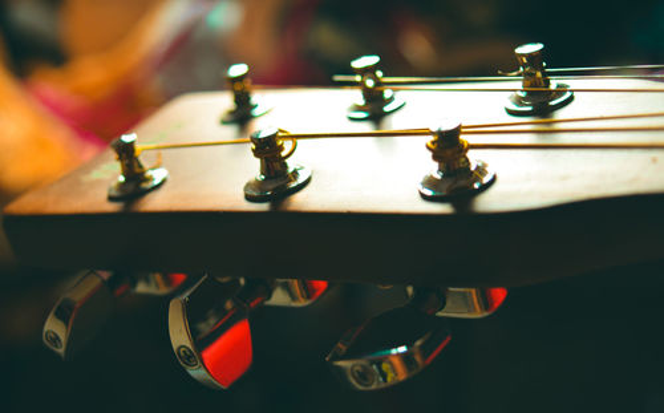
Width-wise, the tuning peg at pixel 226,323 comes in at 21 mm.
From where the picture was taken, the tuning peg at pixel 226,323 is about 234 mm away.
